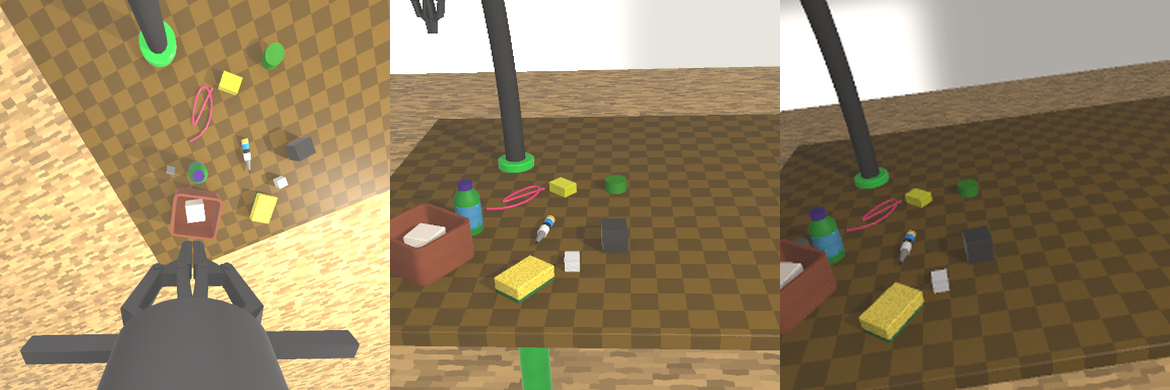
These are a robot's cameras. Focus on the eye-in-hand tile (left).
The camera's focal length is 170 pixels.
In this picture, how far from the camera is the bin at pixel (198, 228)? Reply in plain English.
In camera coordinates, the bin at pixel (198, 228) has a depth of 0.548 m.
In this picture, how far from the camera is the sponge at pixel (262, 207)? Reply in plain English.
In camera coordinates, the sponge at pixel (262, 207) has a depth of 0.520 m.
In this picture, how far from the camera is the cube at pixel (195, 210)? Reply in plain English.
In camera coordinates, the cube at pixel (195, 210) has a depth of 0.489 m.
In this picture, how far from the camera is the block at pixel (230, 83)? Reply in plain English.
In camera coordinates, the block at pixel (230, 83) has a depth of 0.428 m.
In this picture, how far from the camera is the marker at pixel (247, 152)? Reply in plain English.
In camera coordinates, the marker at pixel (247, 152) has a depth of 0.483 m.
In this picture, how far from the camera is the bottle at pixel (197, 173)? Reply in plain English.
In camera coordinates, the bottle at pixel (197, 173) has a depth of 0.408 m.
